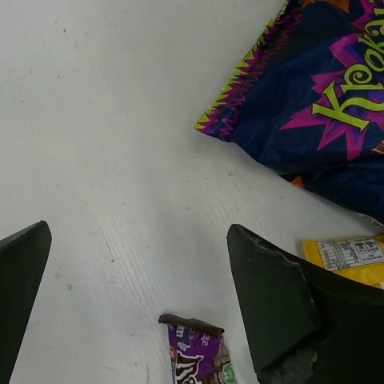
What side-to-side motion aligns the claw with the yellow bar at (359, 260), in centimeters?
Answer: 16.4cm right
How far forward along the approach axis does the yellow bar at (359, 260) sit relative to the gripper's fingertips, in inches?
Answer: 1.2in
